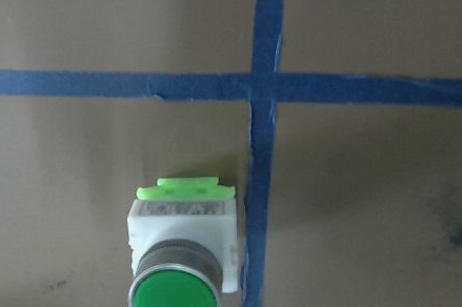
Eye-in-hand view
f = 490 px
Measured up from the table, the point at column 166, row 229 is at 3.7 cm.
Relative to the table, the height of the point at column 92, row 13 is 0.0 cm.
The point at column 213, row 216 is 3.3 cm above the table.
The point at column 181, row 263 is 5.7 cm above the table.
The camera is 17.8 cm above the table.
